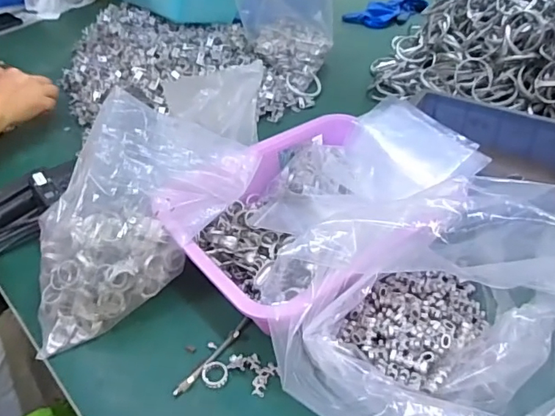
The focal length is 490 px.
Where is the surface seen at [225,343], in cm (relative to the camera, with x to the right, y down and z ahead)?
(-5.0, 12.9, 47.5)

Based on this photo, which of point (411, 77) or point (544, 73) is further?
point (411, 77)

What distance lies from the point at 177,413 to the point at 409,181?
1.143ft

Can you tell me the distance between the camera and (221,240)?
1.761ft

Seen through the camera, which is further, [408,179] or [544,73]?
[544,73]

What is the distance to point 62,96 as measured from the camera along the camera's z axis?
2.716ft

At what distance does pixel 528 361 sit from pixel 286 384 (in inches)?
7.77

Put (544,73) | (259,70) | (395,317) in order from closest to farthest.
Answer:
(395,317) → (259,70) → (544,73)

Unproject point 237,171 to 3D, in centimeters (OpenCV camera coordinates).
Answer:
(-4.1, -3.9, 49.7)

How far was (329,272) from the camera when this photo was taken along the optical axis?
408 mm

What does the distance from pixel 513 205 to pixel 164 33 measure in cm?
64.0

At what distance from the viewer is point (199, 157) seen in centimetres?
49.1

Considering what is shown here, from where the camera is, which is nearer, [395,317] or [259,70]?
[395,317]

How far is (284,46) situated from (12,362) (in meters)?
0.65

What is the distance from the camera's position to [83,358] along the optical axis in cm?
46.9

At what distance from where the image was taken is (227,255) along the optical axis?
20.73 inches

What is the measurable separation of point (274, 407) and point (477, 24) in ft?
2.34

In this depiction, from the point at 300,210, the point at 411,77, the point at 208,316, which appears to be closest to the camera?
the point at 208,316

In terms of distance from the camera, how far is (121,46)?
31.27 inches

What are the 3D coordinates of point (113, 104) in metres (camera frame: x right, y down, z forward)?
(-0.172, -0.110, 0.505)

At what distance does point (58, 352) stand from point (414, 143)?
1.465 ft

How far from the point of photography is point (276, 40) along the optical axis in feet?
2.84

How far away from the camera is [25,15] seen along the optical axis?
1115mm
